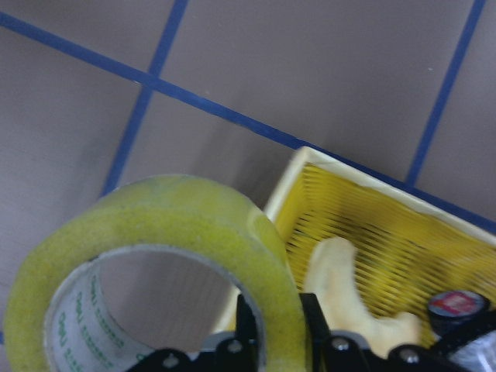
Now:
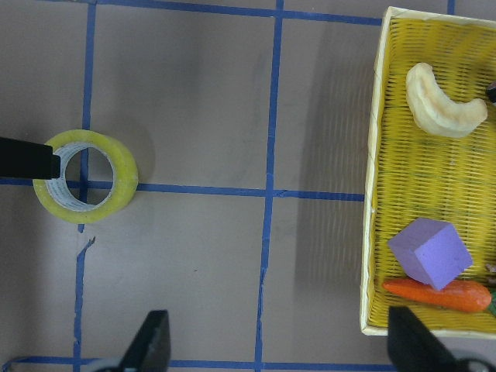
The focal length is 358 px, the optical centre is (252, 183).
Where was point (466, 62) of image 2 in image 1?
[413, 250]
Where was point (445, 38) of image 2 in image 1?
[388, 215]
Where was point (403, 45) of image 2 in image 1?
[324, 200]
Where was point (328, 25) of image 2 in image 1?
[224, 126]
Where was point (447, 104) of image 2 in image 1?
[359, 320]
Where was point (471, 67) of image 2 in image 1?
[417, 259]
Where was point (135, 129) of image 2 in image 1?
out of view
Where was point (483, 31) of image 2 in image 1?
[447, 230]
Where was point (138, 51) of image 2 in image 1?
out of view
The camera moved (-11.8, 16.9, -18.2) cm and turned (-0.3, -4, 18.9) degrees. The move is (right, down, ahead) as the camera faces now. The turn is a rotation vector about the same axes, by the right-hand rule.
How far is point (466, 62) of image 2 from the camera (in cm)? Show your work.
Same point in image 1: (413, 250)
Lens distortion: small
With the camera's turn undone = (413, 250) rotated by (0.3, 4, -18.9) degrees = (457, 189)
Shift in y = 189 − 62 = 127 px
Pixels from centre = 189 − 183 = 6 px
Depth = (focal length × move down − pixels from centre × move ahead) / shift = (358 × 16.9 − 6 × (-18.2)) / 127 = (6050.2 − (-109.2)) / 127 = 6159.4 / 127 = 48.5 cm
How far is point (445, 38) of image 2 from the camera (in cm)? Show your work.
Same point in image 1: (388, 215)
Lens distortion: small
With the camera's turn undone = (388, 215) rotated by (0.3, 4, -18.9) degrees = (420, 163)
Shift in y = 163 − 38 = 125 px
Pixels from centre = 163 − 183 = -20 px
Depth = (focal length × move down − pixels from centre × move ahead) / shift = (358 × 16.9 − (-20) × (-18.2)) / 125 = (6050.2 − 364) / 125 = 5686.2 / 125 = 45.5 cm
